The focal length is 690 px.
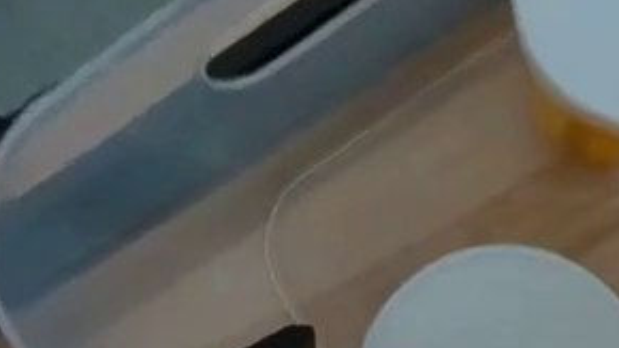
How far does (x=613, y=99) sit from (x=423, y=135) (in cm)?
7.9

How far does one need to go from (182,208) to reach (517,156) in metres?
0.09

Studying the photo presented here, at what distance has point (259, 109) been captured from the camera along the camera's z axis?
170mm

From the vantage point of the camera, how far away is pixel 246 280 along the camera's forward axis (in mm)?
182

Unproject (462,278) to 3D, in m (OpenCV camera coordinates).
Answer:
(0.021, 0.015, 0.095)

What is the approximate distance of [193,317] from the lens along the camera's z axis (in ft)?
0.61

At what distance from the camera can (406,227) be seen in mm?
171

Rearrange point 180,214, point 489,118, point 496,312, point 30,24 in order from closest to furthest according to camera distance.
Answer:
1. point 496,312
2. point 489,118
3. point 180,214
4. point 30,24

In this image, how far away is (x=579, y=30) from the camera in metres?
0.10

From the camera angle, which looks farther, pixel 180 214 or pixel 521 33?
pixel 180 214

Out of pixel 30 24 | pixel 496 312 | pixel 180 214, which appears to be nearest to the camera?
pixel 496 312

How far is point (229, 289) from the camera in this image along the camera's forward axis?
183 mm

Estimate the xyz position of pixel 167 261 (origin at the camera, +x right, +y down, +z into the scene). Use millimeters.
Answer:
(-36, 23, 189)

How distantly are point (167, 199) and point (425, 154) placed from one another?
6.6 centimetres

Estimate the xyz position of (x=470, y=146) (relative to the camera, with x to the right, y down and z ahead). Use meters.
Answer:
(0.039, -0.007, 0.167)

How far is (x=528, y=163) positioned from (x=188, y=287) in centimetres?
9.2

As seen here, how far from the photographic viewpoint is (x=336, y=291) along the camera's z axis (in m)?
0.17

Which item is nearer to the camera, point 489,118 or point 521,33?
point 521,33

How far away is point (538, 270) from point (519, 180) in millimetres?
75

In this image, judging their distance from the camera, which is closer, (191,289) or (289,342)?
(289,342)

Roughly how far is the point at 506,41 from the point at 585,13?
0.239 feet

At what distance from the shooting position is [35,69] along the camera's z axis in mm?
1211

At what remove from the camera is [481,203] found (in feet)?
0.54
